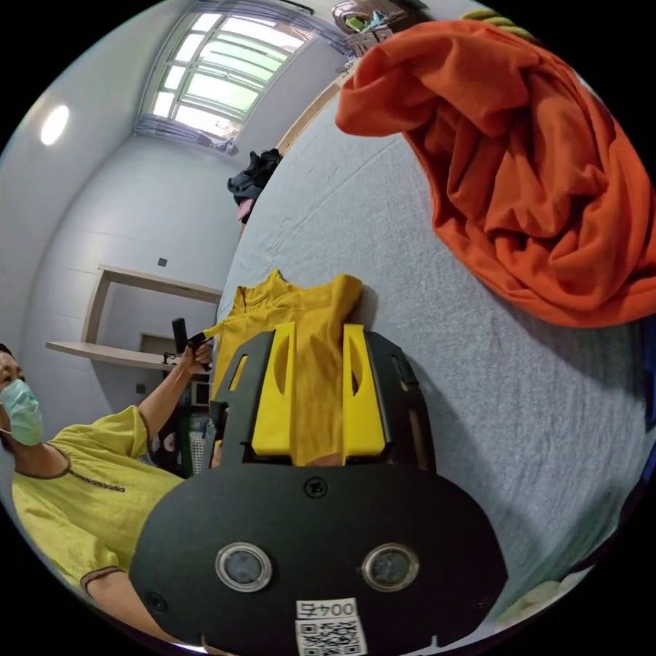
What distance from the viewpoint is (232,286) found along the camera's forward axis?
78.5cm

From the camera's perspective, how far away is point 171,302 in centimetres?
298.4

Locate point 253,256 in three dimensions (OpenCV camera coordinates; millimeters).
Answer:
(-243, -236, 619)

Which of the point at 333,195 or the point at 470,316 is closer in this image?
the point at 470,316

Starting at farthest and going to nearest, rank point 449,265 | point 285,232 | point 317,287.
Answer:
point 285,232 → point 317,287 → point 449,265

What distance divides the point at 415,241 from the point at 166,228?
4054mm

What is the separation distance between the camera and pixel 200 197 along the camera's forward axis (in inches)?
117.41

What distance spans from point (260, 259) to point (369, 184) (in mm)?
398

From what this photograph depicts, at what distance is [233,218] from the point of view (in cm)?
338.4

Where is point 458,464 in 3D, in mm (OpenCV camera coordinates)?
(103, 105, 117)

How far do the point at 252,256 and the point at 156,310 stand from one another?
348.7 cm

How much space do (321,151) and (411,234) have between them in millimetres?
417

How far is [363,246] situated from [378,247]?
27 mm

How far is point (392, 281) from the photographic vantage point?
20.3 cm

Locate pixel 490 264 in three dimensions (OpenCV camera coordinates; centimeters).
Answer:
(11.1, -4.4, 10.9)

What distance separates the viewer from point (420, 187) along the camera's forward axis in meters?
0.187

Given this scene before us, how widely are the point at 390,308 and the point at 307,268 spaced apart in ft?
0.621

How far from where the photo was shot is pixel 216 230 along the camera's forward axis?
10.356 ft

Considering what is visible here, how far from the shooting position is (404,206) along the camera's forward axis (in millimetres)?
202

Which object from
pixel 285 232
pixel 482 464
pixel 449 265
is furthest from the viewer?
pixel 285 232

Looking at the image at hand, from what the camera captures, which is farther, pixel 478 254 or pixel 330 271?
pixel 330 271

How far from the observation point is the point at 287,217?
0.457 meters

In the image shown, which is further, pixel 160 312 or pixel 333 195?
pixel 160 312
